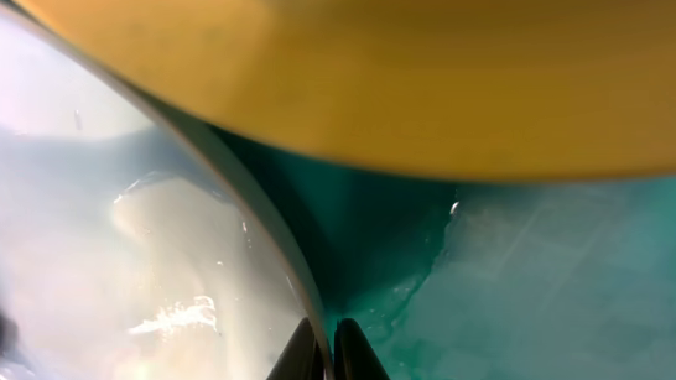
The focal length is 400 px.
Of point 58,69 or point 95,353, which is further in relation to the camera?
point 95,353

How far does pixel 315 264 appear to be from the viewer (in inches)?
3.90

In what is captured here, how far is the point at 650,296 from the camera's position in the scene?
85 millimetres

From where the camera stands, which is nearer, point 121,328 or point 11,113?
point 11,113

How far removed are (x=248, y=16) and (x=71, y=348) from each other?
0.131 m

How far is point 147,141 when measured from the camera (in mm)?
95

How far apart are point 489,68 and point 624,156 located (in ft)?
0.095

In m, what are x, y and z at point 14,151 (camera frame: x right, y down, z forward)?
(-0.087, -0.010, 0.105)

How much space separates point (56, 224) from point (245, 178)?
6.5 cm

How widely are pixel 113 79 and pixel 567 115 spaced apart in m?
0.095

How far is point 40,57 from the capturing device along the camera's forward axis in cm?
9.2

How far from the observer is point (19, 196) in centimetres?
11.2

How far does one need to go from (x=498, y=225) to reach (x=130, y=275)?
0.333 ft

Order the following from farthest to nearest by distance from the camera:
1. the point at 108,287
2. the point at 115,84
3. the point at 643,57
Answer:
the point at 108,287 > the point at 115,84 > the point at 643,57

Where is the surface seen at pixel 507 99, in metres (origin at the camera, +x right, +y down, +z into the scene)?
(0.031, -0.017, 0.074)

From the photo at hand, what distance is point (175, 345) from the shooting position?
0.124 m

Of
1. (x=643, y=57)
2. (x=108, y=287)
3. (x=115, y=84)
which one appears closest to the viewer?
(x=643, y=57)

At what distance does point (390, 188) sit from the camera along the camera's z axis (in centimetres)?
8.7

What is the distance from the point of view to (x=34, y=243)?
0.118 meters

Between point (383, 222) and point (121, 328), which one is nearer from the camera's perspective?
point (383, 222)

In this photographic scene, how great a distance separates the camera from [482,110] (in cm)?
7.6

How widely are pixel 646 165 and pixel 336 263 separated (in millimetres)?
65

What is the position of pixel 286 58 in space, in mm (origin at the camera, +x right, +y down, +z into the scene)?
(-10, -26, 81)
